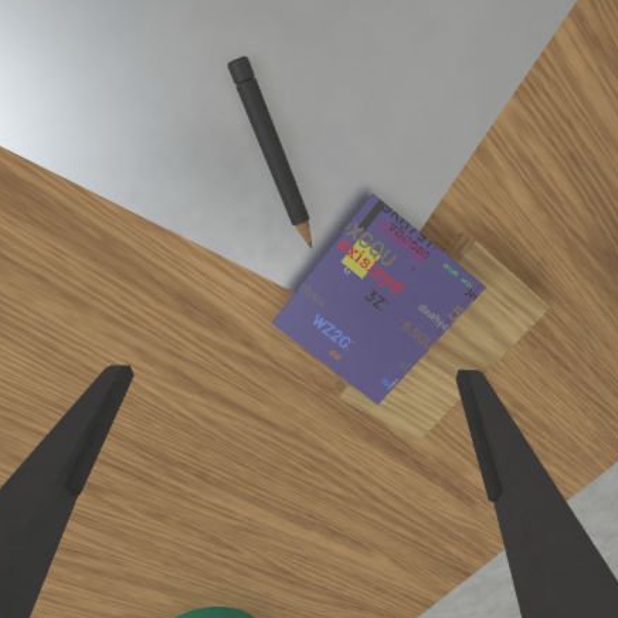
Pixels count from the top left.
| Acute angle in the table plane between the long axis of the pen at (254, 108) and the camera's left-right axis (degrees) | 69 |
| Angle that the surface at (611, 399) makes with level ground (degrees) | 0 |
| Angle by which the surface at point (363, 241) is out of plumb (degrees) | 71 |
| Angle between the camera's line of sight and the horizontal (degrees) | 64 |
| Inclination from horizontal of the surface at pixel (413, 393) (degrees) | 0 |
